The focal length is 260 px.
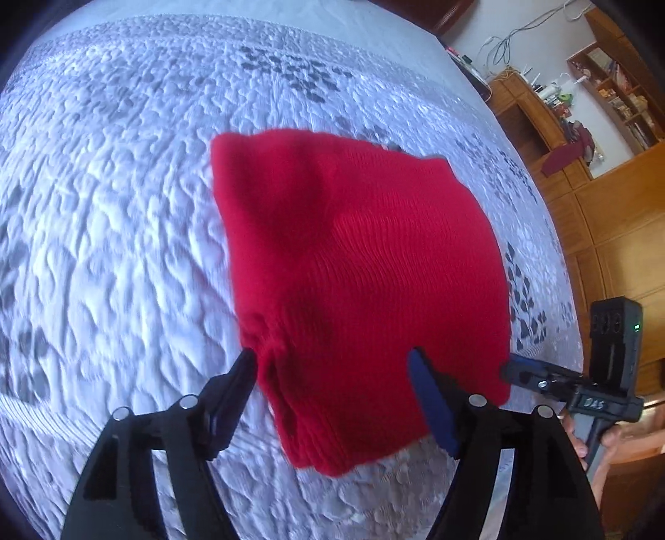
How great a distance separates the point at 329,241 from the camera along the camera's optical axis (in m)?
0.155

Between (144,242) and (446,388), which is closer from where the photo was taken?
(446,388)

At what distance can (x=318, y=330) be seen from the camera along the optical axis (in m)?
0.135

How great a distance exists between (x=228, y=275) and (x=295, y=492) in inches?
5.88

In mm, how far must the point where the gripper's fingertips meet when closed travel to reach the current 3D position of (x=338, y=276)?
42

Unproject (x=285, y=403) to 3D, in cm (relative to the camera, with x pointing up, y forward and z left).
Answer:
(-6.6, 12.5, 2.5)

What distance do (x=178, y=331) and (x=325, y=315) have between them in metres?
0.087

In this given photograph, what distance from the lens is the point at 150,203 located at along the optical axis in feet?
0.456

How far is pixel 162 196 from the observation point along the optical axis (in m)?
0.145

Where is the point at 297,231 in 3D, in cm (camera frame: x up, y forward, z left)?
(3.0, 14.8, 2.1)

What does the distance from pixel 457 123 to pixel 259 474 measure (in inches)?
23.92

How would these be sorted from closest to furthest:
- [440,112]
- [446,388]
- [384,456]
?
[446,388] < [384,456] < [440,112]

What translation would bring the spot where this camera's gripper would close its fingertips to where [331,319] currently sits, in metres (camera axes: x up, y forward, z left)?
(0.014, 0.010, 0.000)

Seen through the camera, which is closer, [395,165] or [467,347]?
[467,347]

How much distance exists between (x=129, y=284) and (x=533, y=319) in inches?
18.93

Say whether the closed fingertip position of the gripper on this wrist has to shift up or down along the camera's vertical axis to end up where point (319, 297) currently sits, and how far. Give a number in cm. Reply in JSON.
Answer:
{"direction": "up", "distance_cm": 2.7}

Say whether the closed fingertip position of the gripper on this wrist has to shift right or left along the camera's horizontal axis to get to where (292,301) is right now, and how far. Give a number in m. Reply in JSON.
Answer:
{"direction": "left", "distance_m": 0.020}

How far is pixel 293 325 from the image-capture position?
0.129 m

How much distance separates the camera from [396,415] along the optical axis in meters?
0.139

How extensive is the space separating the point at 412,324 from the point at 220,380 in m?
0.122

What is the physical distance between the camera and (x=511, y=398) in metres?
0.235

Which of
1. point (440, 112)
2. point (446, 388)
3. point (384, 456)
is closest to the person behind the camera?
point (446, 388)

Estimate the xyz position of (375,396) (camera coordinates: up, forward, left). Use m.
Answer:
(-0.067, 0.139, -0.026)

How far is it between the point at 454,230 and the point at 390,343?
118 millimetres

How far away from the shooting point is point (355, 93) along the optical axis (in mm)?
301

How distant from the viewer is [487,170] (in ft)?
1.243
